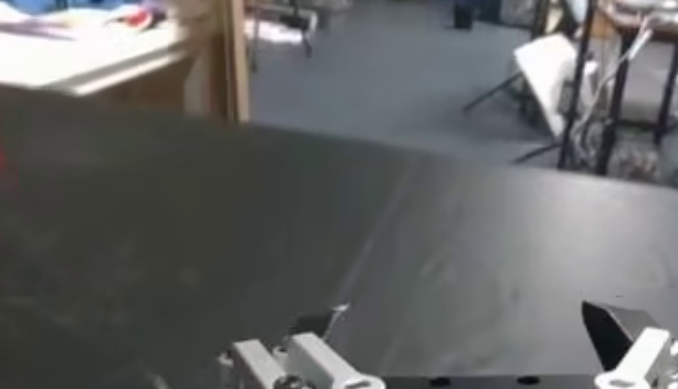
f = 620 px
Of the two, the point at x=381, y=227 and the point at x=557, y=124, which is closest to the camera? The point at x=381, y=227
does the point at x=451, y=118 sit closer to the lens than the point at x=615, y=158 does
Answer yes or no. No
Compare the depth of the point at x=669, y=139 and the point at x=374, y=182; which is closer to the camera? The point at x=374, y=182
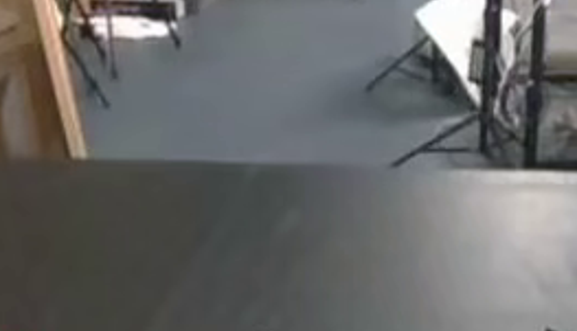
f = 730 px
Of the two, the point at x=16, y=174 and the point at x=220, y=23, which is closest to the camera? The point at x=16, y=174
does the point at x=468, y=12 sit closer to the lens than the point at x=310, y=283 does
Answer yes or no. No
